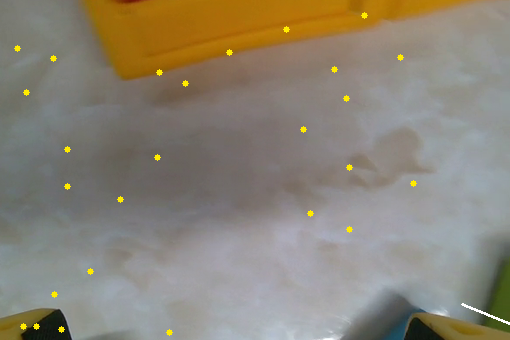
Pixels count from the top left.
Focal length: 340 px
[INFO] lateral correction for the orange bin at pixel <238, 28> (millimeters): 1 right
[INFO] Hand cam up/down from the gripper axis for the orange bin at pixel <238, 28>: up
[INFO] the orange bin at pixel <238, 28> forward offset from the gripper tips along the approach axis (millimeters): 88
